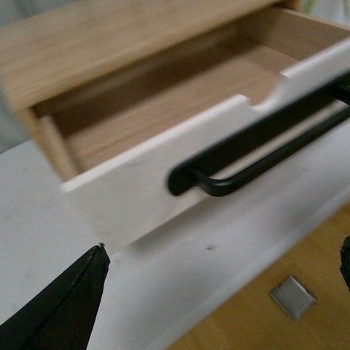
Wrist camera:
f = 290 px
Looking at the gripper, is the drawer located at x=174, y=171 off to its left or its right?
Left.
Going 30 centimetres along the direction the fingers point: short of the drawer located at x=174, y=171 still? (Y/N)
N.
